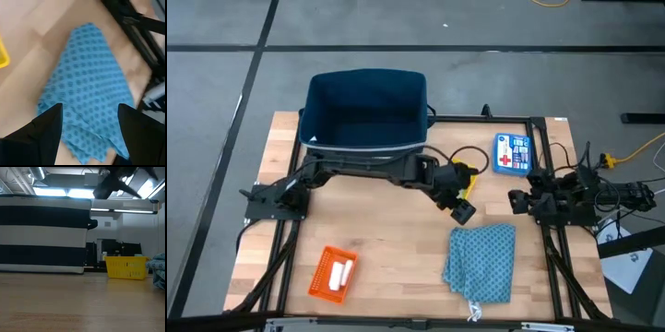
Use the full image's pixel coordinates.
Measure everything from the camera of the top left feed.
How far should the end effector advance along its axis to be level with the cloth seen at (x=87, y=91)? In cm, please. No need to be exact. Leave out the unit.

18

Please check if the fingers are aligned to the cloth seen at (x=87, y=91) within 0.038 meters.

No

